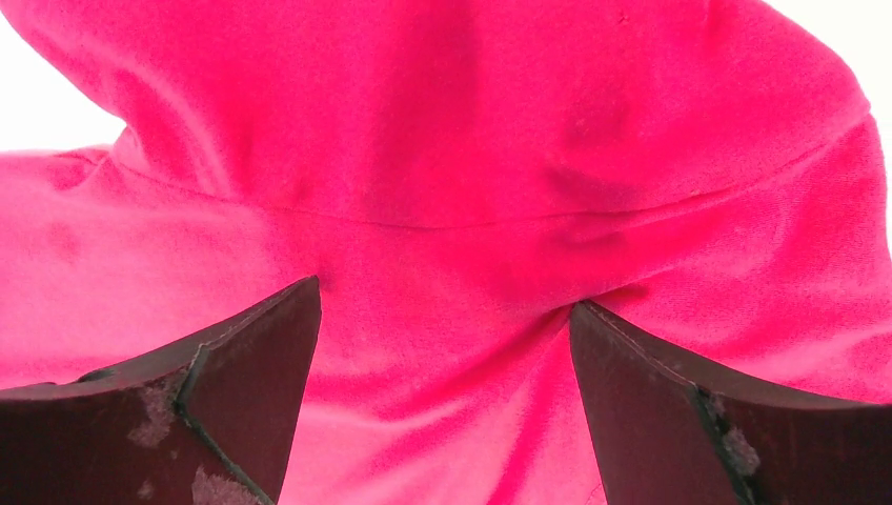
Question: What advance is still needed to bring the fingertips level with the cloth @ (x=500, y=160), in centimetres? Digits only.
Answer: 2.6

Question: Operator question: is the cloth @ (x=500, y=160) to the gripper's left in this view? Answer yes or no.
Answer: no

